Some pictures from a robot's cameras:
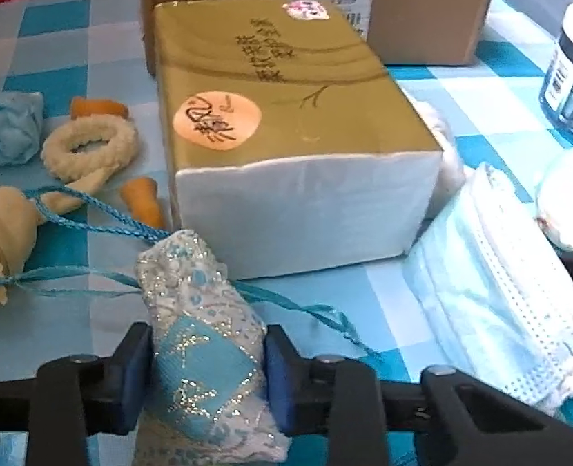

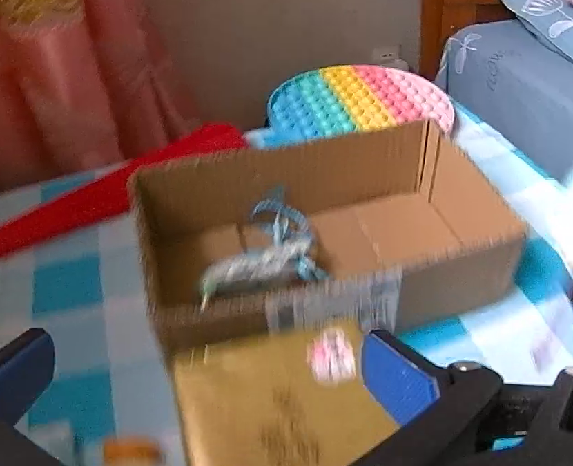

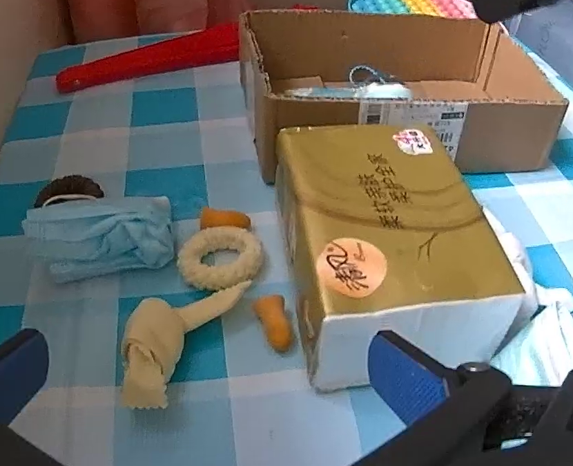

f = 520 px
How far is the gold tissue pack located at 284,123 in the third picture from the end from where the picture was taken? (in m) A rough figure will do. 0.17
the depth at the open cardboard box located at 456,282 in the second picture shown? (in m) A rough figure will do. 0.30
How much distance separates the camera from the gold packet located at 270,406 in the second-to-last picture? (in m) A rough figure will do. 0.22
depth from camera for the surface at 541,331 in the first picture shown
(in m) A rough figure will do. 0.15
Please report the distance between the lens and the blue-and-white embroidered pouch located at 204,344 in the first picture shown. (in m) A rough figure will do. 0.14
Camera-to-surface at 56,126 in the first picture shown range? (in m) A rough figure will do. 0.26
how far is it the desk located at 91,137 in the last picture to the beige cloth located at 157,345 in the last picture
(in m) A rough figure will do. 0.22
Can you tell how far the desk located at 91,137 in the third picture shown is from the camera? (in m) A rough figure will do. 0.38
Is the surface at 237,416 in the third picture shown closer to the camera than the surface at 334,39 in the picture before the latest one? yes
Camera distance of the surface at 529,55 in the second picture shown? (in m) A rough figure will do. 0.94
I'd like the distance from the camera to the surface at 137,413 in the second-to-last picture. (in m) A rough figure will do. 0.28
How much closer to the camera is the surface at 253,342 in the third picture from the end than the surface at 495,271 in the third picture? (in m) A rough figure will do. 0.08
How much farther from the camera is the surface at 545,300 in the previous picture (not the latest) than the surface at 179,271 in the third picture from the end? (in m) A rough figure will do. 0.18
